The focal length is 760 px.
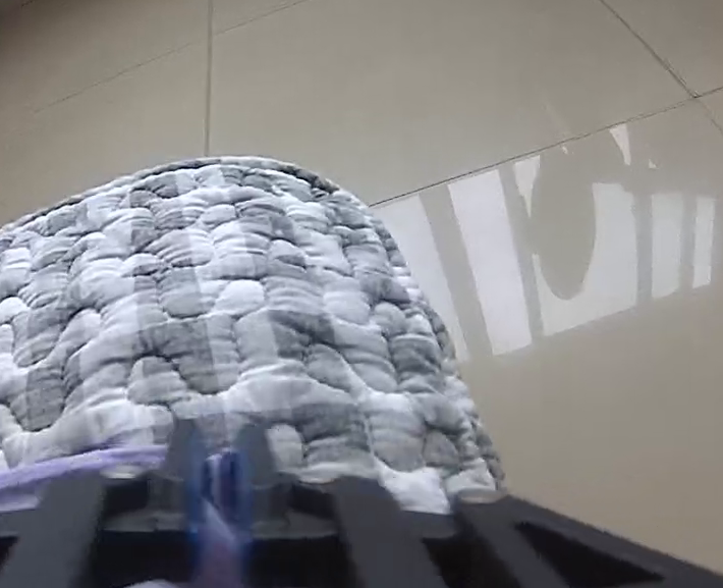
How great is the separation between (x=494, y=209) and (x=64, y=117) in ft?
2.567

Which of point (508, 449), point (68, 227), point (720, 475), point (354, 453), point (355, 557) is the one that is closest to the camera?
point (355, 557)

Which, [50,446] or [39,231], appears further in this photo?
[39,231]

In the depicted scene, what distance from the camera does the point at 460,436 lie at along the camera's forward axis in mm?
185

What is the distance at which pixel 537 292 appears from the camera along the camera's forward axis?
0.638m

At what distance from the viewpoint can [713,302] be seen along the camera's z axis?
57.2cm

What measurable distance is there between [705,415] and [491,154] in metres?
0.366

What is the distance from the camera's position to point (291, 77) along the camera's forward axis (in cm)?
100.3

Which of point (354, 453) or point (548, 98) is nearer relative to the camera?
point (354, 453)

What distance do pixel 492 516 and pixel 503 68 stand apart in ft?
2.781

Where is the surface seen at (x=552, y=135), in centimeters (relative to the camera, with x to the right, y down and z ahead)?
(20.1, -16.0, 76.1)

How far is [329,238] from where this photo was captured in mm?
226

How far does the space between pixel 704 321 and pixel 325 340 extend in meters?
0.473

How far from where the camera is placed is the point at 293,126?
91.8 cm

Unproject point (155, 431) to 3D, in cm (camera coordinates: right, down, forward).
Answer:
(-4.5, 3.1, 16.2)

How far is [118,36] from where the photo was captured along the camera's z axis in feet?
4.315

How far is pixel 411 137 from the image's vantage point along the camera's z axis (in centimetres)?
83.3

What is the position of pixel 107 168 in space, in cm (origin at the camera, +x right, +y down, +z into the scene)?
(-34.8, -17.4, 99.9)

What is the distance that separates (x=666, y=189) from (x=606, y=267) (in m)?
0.110

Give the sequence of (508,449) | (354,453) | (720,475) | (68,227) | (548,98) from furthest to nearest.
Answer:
1. (548,98)
2. (508,449)
3. (720,475)
4. (68,227)
5. (354,453)

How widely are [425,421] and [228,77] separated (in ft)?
3.174

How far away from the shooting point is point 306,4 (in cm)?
114.4

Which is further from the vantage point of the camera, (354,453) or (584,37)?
(584,37)
